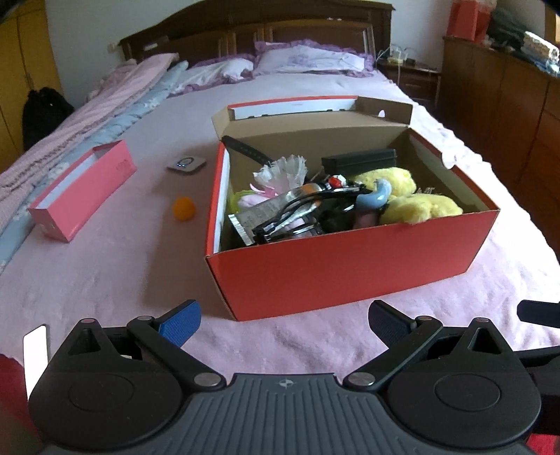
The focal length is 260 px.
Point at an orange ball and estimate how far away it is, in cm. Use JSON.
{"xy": [183, 208], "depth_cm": 41.9}
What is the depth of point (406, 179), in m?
0.32
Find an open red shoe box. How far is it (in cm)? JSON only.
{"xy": [349, 266], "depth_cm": 25.4}
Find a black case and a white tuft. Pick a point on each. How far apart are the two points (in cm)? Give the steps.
Black case: pixel (360, 162), depth ~ 32.3 cm
White tuft: pixel (284, 172), depth ~ 31.2 cm
Gap in the image plane ~ 10.2 cm
Depth gap = 32.3 - 31.2 = 1.1 cm
Total distance = sqrt(gap in the image plane**2 + depth gap**2) = sqrt(10.2**2 + 1.1**2) = 10.3 cm
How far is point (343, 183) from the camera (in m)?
0.31
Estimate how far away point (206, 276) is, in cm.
34.6
